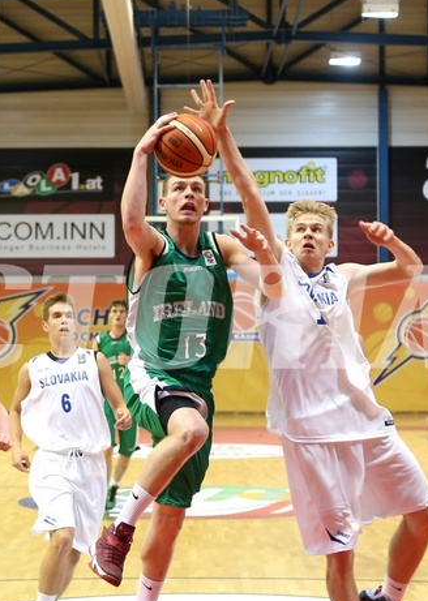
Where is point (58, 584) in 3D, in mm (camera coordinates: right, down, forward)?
(-891, 1626, 6084)

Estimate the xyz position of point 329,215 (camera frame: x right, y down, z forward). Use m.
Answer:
(0.58, -0.43, 5.43)

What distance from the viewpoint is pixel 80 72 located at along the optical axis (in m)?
26.0

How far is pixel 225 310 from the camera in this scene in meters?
5.33

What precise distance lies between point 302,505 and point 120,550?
2.94 feet

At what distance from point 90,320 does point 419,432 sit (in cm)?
620

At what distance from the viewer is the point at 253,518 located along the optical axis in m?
10.7

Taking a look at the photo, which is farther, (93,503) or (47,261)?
(47,261)

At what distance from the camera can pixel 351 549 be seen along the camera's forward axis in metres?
5.10

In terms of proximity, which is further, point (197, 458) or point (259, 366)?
point (259, 366)

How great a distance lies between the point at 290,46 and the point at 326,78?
1579 millimetres

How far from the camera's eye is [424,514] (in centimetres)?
534

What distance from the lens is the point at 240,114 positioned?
2585 centimetres

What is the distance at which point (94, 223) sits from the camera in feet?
84.4

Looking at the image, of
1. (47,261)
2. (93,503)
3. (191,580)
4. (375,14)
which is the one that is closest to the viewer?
(93,503)

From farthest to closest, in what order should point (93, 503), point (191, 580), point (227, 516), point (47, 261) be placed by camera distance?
point (47, 261), point (227, 516), point (191, 580), point (93, 503)

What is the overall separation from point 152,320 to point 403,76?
22.0 metres

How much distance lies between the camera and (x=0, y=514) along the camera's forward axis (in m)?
11.1

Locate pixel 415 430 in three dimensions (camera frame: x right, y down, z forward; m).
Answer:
(3.42, 2.22, 18.35)

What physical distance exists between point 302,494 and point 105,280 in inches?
636

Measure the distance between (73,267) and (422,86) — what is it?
9.35 meters

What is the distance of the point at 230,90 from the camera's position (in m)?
26.0

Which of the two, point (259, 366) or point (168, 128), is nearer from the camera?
point (168, 128)
